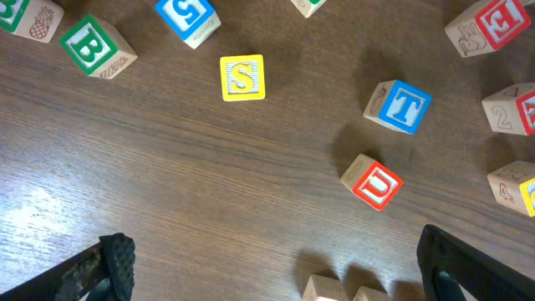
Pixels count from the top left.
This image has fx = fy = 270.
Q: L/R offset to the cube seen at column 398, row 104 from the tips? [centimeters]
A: 9.5 centimeters right
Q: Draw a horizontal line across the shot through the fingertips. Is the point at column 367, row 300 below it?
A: Yes
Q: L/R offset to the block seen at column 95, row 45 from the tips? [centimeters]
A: 11.8 centimeters left
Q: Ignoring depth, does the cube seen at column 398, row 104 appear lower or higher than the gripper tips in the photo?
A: Higher
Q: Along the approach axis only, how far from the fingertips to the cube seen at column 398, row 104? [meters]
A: About 0.120 meters
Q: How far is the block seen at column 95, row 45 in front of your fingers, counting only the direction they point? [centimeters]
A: About 12.7 centimeters
